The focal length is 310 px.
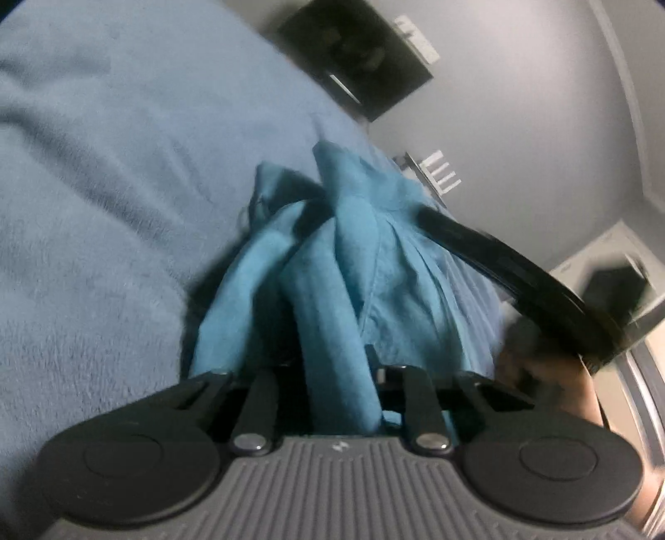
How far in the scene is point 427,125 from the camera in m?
1.83

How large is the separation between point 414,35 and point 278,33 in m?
0.84

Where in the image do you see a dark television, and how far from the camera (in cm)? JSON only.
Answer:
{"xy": [357, 57], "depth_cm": 143.9}

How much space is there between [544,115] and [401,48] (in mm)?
1229

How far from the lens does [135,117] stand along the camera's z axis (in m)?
0.17

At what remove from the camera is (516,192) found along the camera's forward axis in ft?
6.92

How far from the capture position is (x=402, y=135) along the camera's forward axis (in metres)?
1.88

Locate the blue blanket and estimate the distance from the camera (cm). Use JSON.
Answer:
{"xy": [104, 187], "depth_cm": 14.0}

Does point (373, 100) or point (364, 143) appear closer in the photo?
point (364, 143)

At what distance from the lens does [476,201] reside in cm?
216.6

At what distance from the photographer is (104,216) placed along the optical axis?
134mm

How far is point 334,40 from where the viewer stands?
1.37m

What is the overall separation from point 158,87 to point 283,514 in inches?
12.78

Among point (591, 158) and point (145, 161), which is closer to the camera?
point (145, 161)

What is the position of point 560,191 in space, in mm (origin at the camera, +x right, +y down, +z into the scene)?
(1906, -732, 2086)

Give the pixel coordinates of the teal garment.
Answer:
(357, 266)

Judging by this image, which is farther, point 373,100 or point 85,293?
point 373,100

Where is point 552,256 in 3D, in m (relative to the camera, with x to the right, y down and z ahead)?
(2.106, -0.202, 2.525)

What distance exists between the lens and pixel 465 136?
1.86 m

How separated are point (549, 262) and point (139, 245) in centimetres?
329.5
